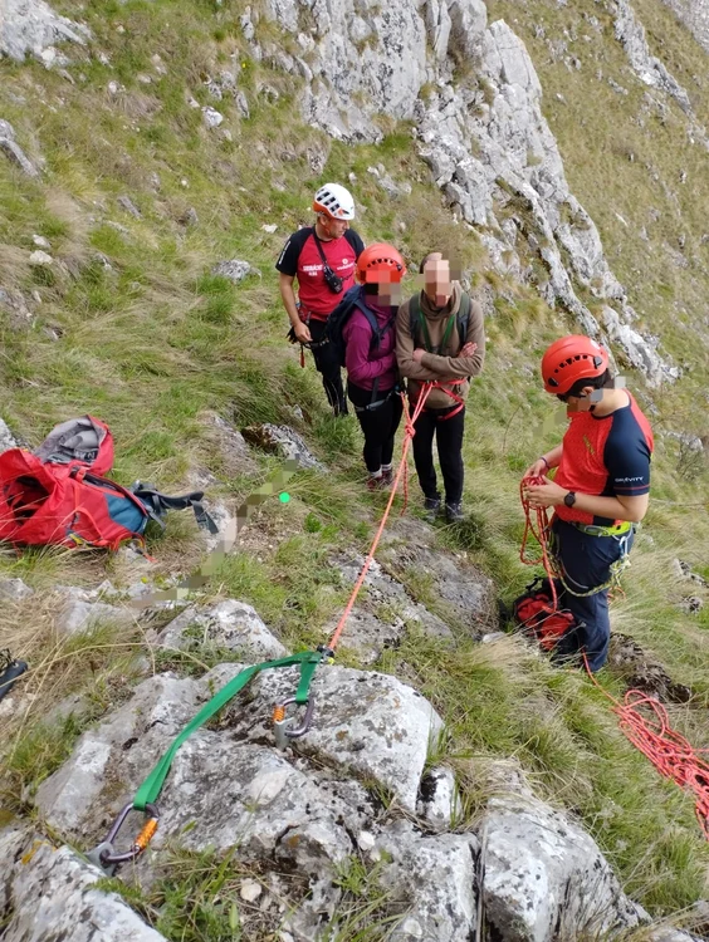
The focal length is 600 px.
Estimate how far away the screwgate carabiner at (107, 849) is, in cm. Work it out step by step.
Edge pixels: (153, 805), (102, 870)
Real size ≈ 22.5 cm
Apparent size = sqrt((153 - 102)^2 + (870 - 805)^2) = 83 px
Depth = focal length * real size / apparent size = 600 * 22.5 / 83 = 162.7 cm
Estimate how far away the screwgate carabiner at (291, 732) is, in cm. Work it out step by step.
Edge pixels: (311, 694), (279, 749)
Real size ≈ 20.6 cm
Apparent size = sqrt((311 - 279)^2 + (749 - 694)^2) = 64 px
Depth = focal length * real size / apparent size = 600 * 20.6 / 64 = 193.1 cm
